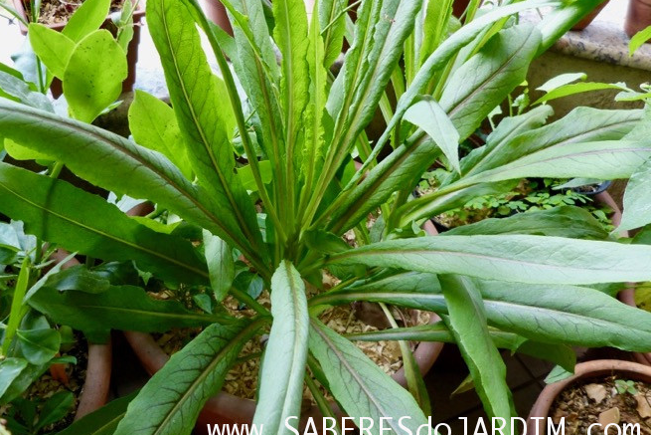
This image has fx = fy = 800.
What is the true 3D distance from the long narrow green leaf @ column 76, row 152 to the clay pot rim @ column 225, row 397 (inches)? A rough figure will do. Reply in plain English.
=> Best guess: 10in.
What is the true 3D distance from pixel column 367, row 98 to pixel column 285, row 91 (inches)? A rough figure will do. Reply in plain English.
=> Best guess: 3in.
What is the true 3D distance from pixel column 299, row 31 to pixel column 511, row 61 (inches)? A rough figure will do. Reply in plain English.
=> Best guess: 7in.
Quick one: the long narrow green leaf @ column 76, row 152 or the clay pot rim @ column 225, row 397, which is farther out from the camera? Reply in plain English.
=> the clay pot rim
